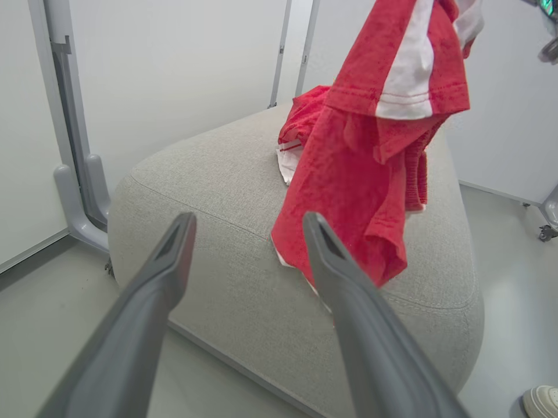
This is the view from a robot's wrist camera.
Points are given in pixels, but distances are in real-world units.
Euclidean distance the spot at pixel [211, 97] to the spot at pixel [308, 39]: 65.0 cm.
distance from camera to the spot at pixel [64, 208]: 64.2 cm.
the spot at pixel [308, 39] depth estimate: 135.5 cm.
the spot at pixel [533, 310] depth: 82.9 cm.
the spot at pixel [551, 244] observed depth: 115.9 cm.
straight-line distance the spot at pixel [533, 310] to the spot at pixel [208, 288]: 94.8 cm.
